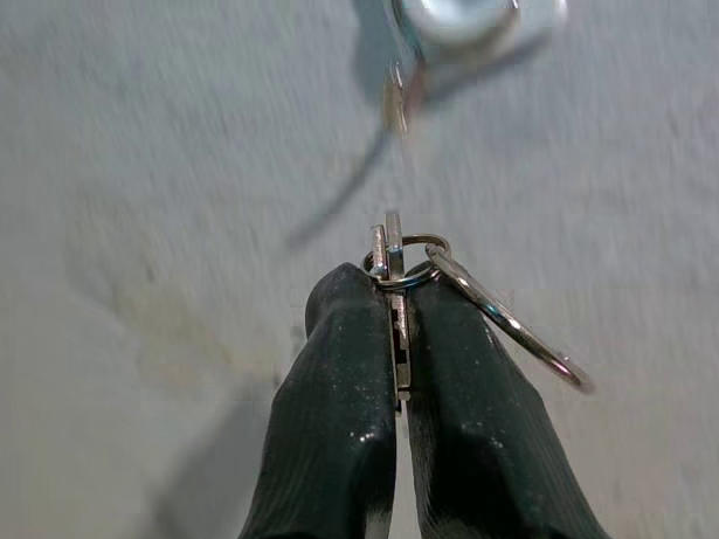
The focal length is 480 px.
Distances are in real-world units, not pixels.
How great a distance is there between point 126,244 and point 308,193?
2.96 inches

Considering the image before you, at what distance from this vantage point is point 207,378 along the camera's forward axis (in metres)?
0.18

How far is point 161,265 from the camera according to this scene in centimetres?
17.4

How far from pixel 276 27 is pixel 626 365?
13.6cm

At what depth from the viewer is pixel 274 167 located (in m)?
0.15

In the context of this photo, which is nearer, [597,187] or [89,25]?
[597,187]

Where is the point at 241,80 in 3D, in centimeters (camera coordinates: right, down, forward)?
(-3.6, -5.8, 14.4)

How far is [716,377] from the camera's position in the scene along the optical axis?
0.12m

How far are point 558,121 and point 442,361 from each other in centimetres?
7.9

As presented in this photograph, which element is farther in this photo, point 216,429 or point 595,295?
point 216,429

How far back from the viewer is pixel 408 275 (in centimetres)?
9.4

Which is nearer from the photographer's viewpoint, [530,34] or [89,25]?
[530,34]

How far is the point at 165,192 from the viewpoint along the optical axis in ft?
0.55

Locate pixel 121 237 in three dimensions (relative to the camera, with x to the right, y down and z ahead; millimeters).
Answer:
(-87, -11, 173)

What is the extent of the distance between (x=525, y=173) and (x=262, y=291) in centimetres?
9.4

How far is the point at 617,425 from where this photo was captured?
0.14 metres

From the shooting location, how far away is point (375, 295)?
8.4 cm
